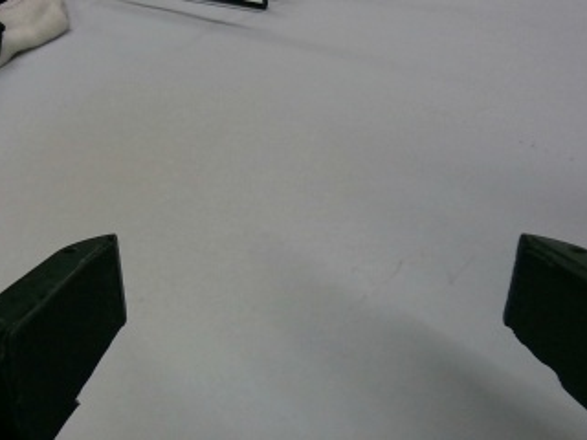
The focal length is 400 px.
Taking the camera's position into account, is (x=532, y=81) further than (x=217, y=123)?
No

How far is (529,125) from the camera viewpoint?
7.01 inches

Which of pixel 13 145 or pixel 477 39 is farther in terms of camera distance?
pixel 13 145

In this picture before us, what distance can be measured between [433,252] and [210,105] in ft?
0.535

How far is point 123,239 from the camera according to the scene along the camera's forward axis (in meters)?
0.191

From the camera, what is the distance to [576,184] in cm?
15.5

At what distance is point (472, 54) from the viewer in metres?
0.217

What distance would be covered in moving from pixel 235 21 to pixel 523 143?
233 millimetres

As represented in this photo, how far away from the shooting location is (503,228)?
150 millimetres

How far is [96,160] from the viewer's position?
23.7 centimetres

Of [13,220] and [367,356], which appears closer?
[367,356]

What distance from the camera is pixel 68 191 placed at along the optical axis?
224 mm

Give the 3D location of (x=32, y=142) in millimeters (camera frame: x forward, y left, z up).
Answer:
(268, 182, 54)

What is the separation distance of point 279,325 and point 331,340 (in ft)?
0.065

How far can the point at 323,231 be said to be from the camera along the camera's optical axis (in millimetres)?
168

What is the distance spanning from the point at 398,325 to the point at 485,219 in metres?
0.055

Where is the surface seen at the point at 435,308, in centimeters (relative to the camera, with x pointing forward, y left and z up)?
(13.8, -4.8, -3.0)

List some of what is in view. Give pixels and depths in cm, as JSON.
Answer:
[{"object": "cloth", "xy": [15, 28], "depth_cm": 36.8}]
